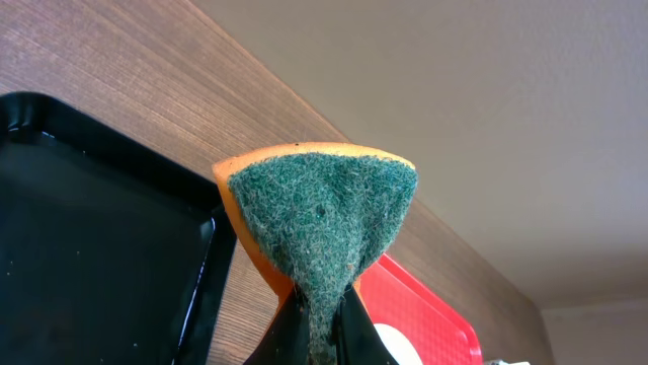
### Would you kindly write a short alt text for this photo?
A gripper holds a cleaning item above a wooden surface with a black tray and a red object nearby.

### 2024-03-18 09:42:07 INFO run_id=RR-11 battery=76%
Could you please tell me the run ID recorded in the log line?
RR-11

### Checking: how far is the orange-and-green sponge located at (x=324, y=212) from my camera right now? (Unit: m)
The range from the camera to the orange-and-green sponge located at (x=324, y=212) is 0.082 m.

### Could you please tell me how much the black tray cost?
I'm sorry, but I can't tell the black tray's price from a photo.

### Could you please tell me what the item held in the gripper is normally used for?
Scrubbing and cleaning

